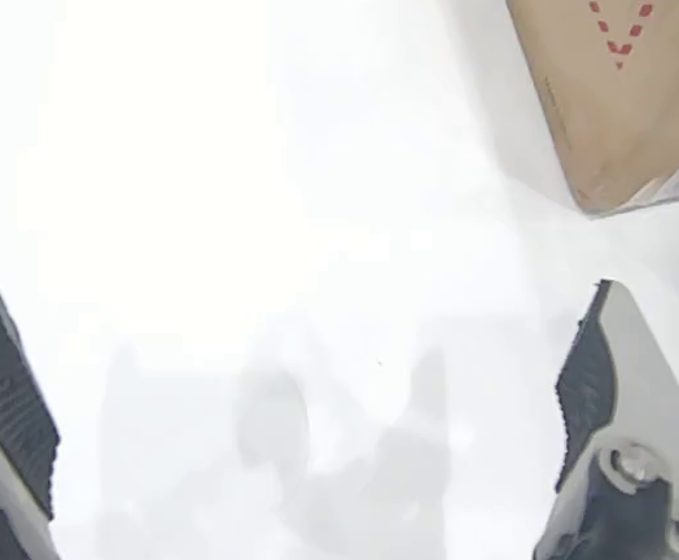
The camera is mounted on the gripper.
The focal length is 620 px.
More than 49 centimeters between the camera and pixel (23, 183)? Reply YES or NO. NO
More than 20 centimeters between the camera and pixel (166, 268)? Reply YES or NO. YES
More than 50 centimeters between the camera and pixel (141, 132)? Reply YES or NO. NO
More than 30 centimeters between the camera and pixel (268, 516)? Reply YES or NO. NO
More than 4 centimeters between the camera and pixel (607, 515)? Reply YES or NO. YES
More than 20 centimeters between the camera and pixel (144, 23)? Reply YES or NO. YES
